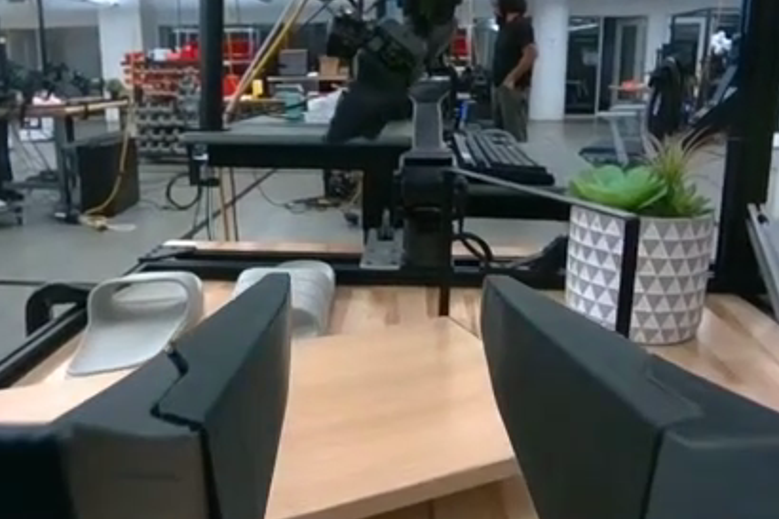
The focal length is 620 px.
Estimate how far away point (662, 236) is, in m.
0.570
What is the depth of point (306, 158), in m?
1.027
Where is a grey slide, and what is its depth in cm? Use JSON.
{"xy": [143, 307], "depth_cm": 60.9}
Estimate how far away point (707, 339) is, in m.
0.582
